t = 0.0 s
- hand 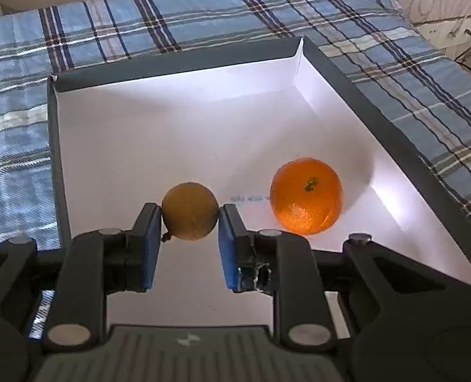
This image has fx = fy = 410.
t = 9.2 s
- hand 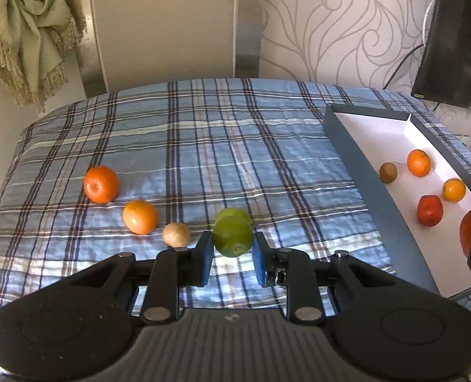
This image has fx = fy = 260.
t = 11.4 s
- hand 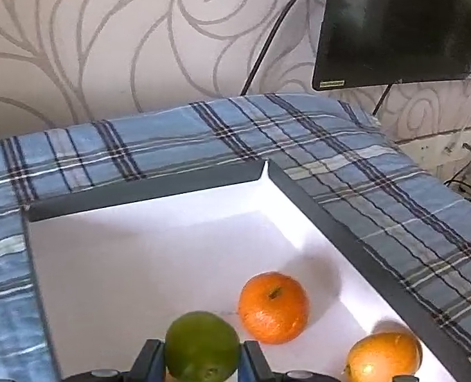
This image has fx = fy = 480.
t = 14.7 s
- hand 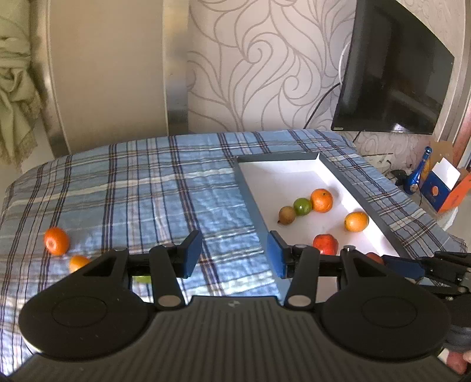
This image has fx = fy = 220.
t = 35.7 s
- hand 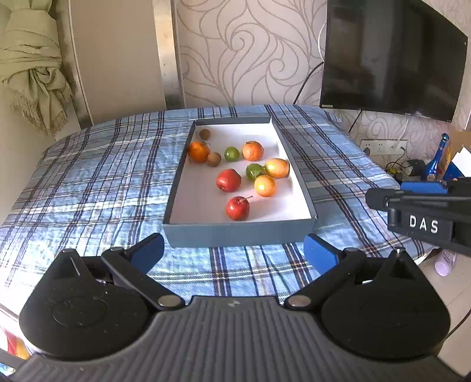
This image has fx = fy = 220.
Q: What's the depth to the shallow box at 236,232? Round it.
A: 23 cm.
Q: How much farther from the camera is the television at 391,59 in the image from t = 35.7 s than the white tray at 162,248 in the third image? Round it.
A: 24 cm.
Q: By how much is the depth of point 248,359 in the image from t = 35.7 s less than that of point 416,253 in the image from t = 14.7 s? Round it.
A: 21 cm.
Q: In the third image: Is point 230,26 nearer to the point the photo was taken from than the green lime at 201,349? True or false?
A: False.
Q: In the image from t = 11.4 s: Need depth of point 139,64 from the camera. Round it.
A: 56 cm.
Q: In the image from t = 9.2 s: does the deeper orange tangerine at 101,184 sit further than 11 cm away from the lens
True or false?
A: True.
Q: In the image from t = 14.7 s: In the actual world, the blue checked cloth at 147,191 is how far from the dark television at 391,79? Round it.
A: 85 cm.
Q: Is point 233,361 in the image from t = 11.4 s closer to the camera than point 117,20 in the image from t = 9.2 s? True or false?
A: True.
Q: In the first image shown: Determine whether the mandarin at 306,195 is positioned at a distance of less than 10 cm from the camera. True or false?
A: False.
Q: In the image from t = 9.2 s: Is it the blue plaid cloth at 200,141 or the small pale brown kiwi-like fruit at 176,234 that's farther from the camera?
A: The blue plaid cloth.
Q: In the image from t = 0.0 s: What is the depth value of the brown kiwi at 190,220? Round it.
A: 15 cm.
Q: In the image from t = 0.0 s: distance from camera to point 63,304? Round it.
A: 7 cm.
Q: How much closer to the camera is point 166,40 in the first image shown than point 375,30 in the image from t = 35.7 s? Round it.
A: 17 cm.
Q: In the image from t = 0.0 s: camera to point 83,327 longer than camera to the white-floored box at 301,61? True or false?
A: False.
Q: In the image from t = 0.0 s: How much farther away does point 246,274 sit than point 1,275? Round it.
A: 3 cm.
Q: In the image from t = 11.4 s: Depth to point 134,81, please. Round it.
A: 57 cm.
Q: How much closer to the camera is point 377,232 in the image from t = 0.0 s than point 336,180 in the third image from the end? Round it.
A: 19 cm.
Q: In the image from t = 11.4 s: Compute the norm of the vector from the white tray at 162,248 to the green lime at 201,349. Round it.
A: 17 cm.
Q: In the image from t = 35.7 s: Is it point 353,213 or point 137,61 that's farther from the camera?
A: Point 137,61.
